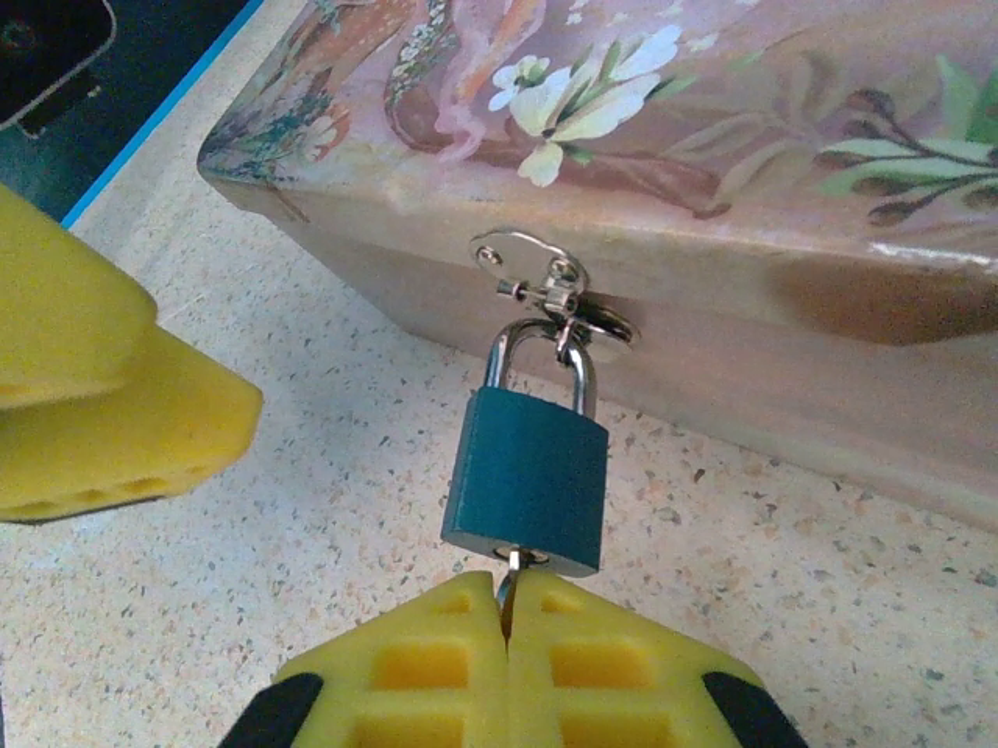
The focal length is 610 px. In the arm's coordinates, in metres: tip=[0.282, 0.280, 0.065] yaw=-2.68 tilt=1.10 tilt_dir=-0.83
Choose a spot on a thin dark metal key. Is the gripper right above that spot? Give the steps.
Thin dark metal key: at (509, 574)
Going straight down, the gripper lands at: (632, 656)
Offset right in the image ~ 0.003 m
Offset up in the image ~ 0.003 m
Image right, in the arm's axes = (cos(yaw), sin(yaw)) = (cos(-2.68), sin(-2.68)) = (-0.895, -0.445)
Image up, in the arm's axes = (-sin(yaw), cos(yaw)) = (0.445, -0.895)
Move = offset right * image right + offset up * image up = 0.003 * (-0.895, -0.445) + 0.003 * (0.445, -0.895) = (-0.001, -0.004) m
Target = tip + move = (0.282, 0.280) + (-0.001, -0.004) = (0.281, 0.276) m
Distance to move = sqrt((-0.001)**2 + (-0.004)**2) = 0.004 m
Lined up (within 0.02 m)? 0.004 < 0.02, so yes
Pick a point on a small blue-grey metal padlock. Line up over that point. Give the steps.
Small blue-grey metal padlock: at (526, 483)
Going straight down, the gripper lands at: (632, 656)
Offset right in the image ~ 0.008 m (measured in the arm's xy plane; from this camera angle, the point appears left of the landing spot)
Offset up in the image ~ 0.015 m
Image right, in the arm's axes = (cos(yaw), sin(yaw)) = (cos(-2.68), sin(-2.68)) = (-0.895, -0.445)
Image up, in the arm's axes = (-sin(yaw), cos(yaw)) = (0.445, -0.895)
Move = offset right * image right + offset up * image up = 0.008 * (-0.895, -0.445) + 0.015 * (0.445, -0.895) = (0.000, -0.017) m
Target = tip + move = (0.282, 0.280) + (0.000, -0.017) = (0.282, 0.263) m
Distance to move = sqrt(0.000**2 + (-0.017)**2) = 0.017 m
Already lined up (within 0.02 m)? 0.017 < 0.02, so yes
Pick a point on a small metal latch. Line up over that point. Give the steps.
Small metal latch: at (538, 284)
Going straight down, the gripper lands at: (632, 656)
Offset right in the image ~ 0.014 m (measured in the arm's xy plane; from this camera angle, the point appears left of the landing spot)
Offset up in the image ~ 0.048 m
Image right, in the arm's axes = (cos(yaw), sin(yaw)) = (cos(-2.68), sin(-2.68)) = (-0.895, -0.445)
Image up, in the arm's axes = (-sin(yaw), cos(yaw)) = (0.445, -0.895)
Move = offset right * image right + offset up * image up = 0.014 * (-0.895, -0.445) + 0.048 * (0.445, -0.895) = (0.009, -0.049) m
Target = tip + move = (0.282, 0.280) + (0.009, -0.049) = (0.291, 0.231) m
Distance to move = sqrt(0.009**2 + (-0.049)**2) = 0.050 m
Already lined up (within 0.02 m)? 0.050 >= 0.02, so no
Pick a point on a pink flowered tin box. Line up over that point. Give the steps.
Pink flowered tin box: at (702, 125)
Going straight down, the gripper lands at: (632, 656)
Offset right in the image ~ 0.045 m
Offset up in the image ~ 0.050 m
Image right, in the arm's axes = (cos(yaw), sin(yaw)) = (cos(-2.68), sin(-2.68)) = (-0.895, -0.445)
Image up, in the arm's axes = (-sin(yaw), cos(yaw)) = (0.445, -0.895)
Move = offset right * image right + offset up * image up = 0.045 * (-0.895, -0.445) + 0.050 * (0.445, -0.895) = (-0.018, -0.065) m
Target = tip + move = (0.282, 0.280) + (-0.018, -0.065) = (0.264, 0.215) m
Distance to move = sqrt((-0.018)**2 + (-0.065)**2) = 0.067 m
Already lined up (within 0.02 m)? 0.067 >= 0.02, so no
